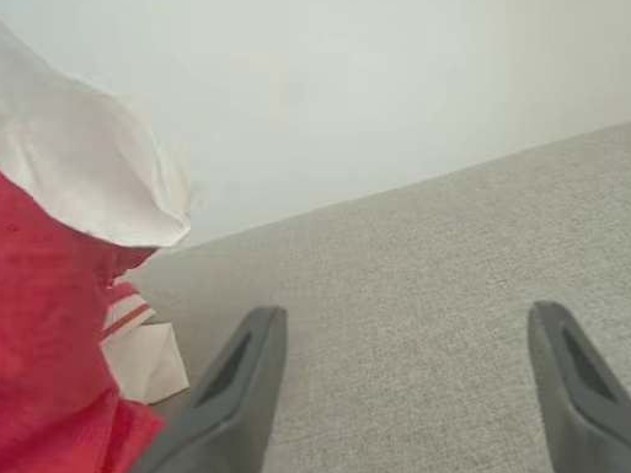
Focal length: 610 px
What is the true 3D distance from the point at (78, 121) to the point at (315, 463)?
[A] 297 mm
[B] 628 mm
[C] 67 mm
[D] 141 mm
D
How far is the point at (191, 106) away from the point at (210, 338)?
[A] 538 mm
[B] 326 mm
B
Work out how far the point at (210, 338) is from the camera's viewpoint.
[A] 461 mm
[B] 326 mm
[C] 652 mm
B
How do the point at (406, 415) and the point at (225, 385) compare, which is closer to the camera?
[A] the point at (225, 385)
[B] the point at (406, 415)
A
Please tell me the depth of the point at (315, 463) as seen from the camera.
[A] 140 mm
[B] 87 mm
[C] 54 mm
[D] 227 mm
D
